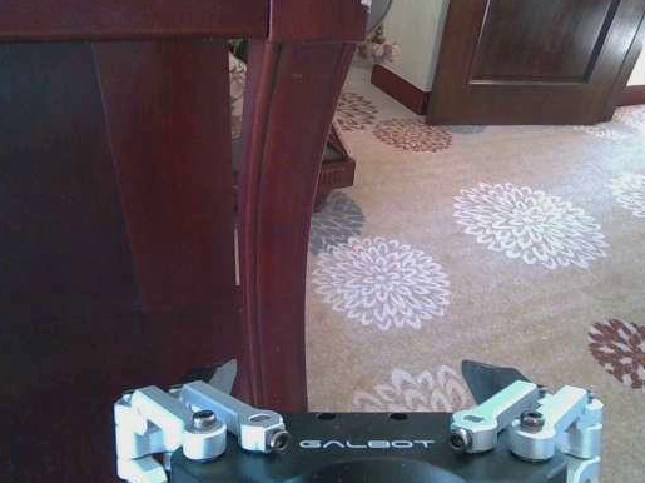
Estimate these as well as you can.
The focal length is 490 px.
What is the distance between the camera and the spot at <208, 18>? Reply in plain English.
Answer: The distance from the camera to the spot at <208, 18> is 0.292 m.
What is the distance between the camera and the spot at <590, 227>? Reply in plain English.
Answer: The distance from the camera to the spot at <590, 227> is 1.423 m.
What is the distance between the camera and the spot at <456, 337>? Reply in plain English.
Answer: The distance from the camera to the spot at <456, 337> is 1.028 m.
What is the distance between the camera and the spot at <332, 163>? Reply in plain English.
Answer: The distance from the camera to the spot at <332, 163> is 1.256 m.
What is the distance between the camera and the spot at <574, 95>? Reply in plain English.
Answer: The distance from the camera to the spot at <574, 95> is 2.020 m.
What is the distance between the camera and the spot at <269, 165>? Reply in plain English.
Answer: The distance from the camera to the spot at <269, 165> is 0.419 m.
